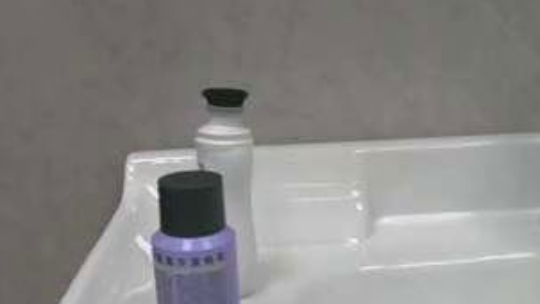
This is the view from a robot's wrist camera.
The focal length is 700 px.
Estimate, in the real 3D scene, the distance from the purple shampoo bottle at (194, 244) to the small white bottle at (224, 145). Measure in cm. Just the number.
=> 11.8
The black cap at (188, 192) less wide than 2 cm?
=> No
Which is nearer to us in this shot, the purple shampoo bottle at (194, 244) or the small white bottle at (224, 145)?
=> purple shampoo bottle
